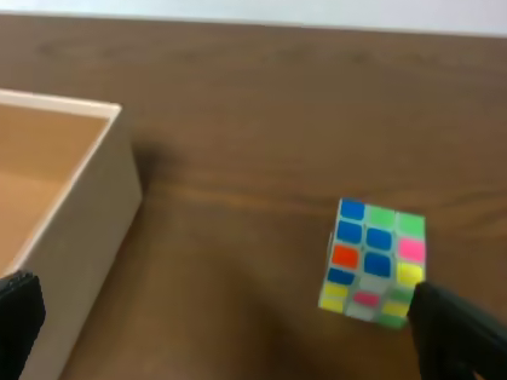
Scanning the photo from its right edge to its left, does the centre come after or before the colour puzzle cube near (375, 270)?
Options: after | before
after
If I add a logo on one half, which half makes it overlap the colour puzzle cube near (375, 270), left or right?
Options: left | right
right
